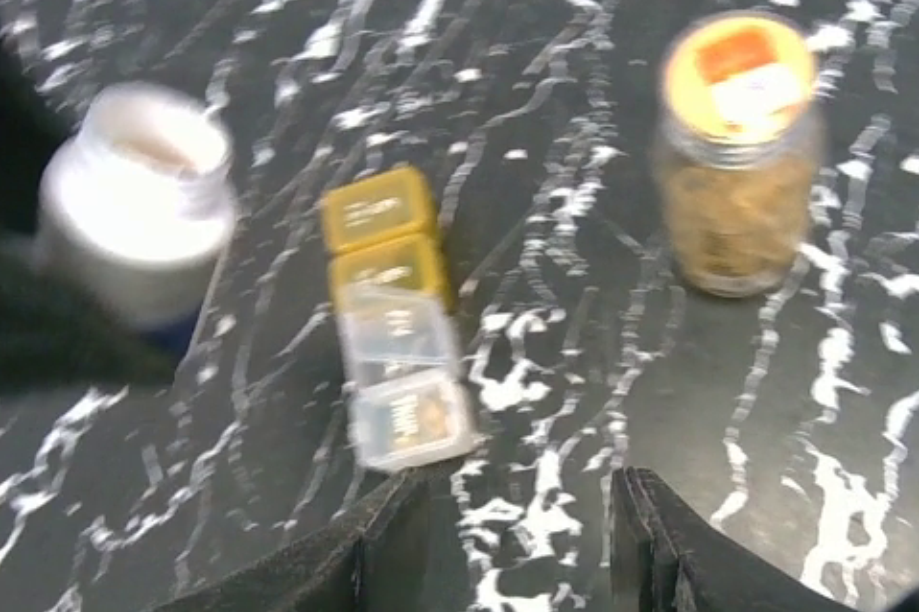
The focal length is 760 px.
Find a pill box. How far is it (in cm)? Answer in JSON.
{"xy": [411, 423], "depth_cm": 27.1}
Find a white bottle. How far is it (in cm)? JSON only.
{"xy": [139, 206], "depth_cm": 20.0}
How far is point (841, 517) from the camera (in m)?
0.25
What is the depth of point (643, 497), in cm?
12.2
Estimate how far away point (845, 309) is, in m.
0.27
